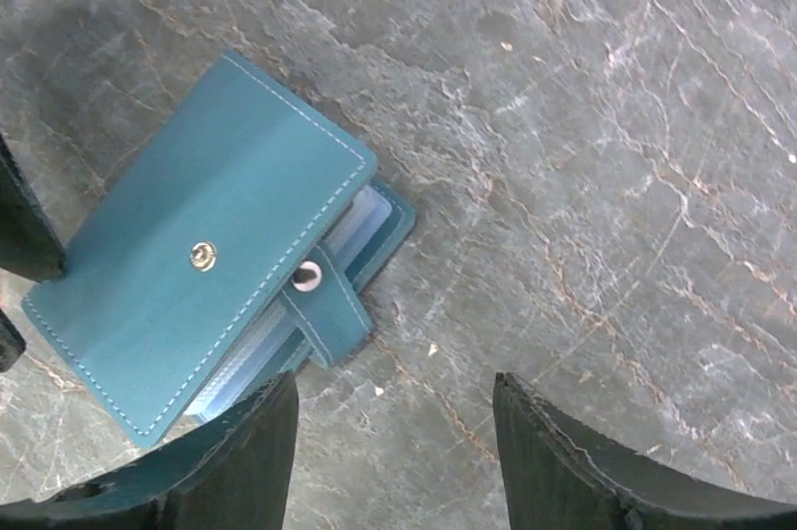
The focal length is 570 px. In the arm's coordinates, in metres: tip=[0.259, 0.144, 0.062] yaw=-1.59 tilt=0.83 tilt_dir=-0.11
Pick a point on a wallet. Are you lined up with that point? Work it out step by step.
Wallet: at (228, 248)
Where the gripper would land if lowered vertically: (380, 357)
Gap right in the image ≈ -0.045 m
Gap up in the image ≈ 0.037 m
Image right, in the arm's axes = (cos(yaw), sin(yaw)) = (cos(-1.59), sin(-1.59)) = (-0.019, -1.000)
Image up, in the arm's axes = (-sin(yaw), cos(yaw)) = (1.000, -0.019)
Move = gap right × image right + gap up × image up = -0.045 × (-0.019, -1.000) + 0.037 × (1.000, -0.019) = (0.038, 0.044) m
Target = tip + move = (0.259, 0.144) + (0.038, 0.044) = (0.297, 0.188) m
Length of the move = √(0.038² + 0.044²) = 0.058 m
Lined up (within 0.02 m)? 0.058 ≥ 0.02, so no
